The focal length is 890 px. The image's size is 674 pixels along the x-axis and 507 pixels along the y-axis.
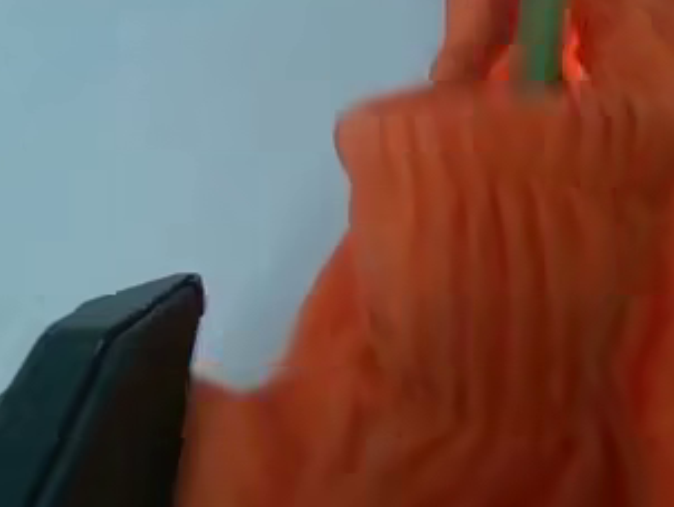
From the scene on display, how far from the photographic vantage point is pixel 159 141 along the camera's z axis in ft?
0.96

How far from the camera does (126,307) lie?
0.289ft

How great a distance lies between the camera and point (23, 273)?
30.1cm

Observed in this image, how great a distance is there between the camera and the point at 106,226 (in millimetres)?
293

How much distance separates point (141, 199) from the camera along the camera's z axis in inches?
11.43

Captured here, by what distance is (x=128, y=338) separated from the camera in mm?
81

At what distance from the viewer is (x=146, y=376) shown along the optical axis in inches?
3.34

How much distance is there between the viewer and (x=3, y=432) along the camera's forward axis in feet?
0.23

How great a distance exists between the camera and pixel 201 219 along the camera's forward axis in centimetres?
27.9
